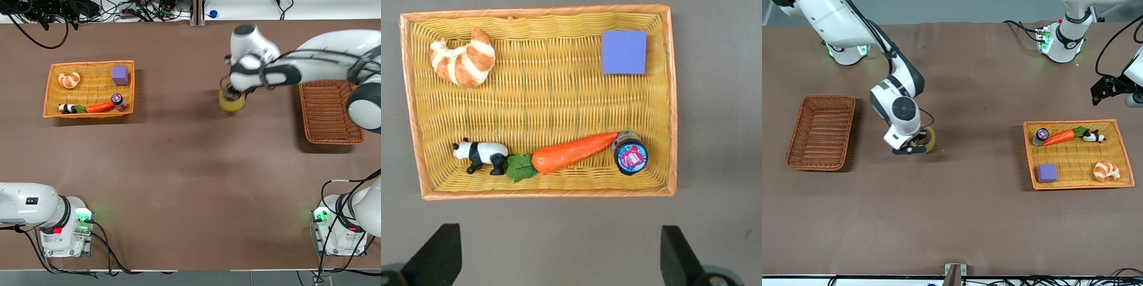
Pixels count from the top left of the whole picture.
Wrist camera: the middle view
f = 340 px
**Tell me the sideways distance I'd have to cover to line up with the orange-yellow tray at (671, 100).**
right: 14.0cm

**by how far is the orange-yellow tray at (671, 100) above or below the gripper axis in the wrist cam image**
up: 5.7cm

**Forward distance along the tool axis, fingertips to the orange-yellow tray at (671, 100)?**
around 33.5cm

